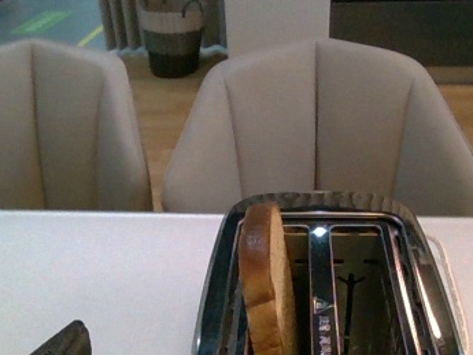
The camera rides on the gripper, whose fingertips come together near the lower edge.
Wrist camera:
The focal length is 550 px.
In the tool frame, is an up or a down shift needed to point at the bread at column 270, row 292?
For pointing at the bread at column 270, row 292, the required vertical shift in the end effector's frame is down.

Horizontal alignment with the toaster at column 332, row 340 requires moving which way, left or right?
From what I can see, right.

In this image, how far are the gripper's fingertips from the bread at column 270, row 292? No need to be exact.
About 8 inches from the bread at column 270, row 292.

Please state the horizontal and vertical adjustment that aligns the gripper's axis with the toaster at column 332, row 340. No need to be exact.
It's 1 inch right and 6 inches down in the gripper's frame.

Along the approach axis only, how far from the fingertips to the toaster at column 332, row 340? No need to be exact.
6 inches more.

